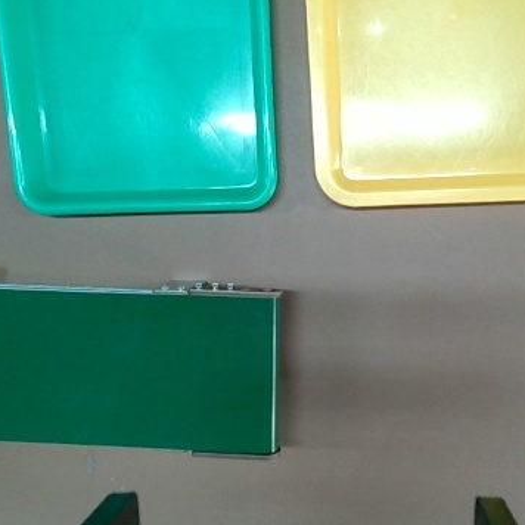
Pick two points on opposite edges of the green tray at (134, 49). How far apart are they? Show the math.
Physical size ≈ 25.1 cm
Opposite edges: (4, 82), (271, 74)
Apparent size = √((271 - 4)² + (82 - 74)²) = 267 px
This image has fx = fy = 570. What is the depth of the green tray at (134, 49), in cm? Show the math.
Depth = focal length · physical size / apparent size = 570 · 25.1 / 267 = 53.6 cm
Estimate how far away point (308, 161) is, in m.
0.552
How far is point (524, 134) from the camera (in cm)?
54.3
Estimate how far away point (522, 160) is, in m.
0.548
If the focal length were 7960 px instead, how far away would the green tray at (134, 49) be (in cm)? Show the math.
Depth = focal length · physical size / apparent size = 7960 · 25.1 / 267 = 748.3 cm
